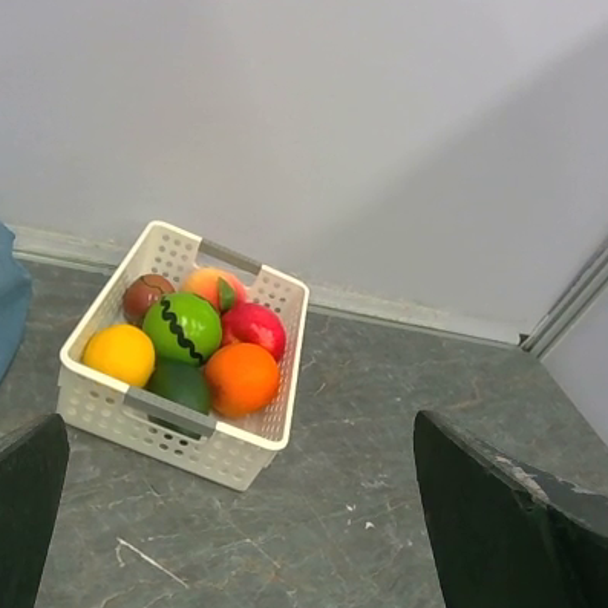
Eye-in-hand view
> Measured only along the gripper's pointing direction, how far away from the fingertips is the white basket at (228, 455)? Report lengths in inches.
7.3 inches more.
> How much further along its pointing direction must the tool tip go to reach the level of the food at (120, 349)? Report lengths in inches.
The food at (120, 349): 10.9 inches.
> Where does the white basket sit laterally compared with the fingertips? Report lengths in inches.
Maybe 0.5 inches left.
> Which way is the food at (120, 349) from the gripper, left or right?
Pretty sure it's left.
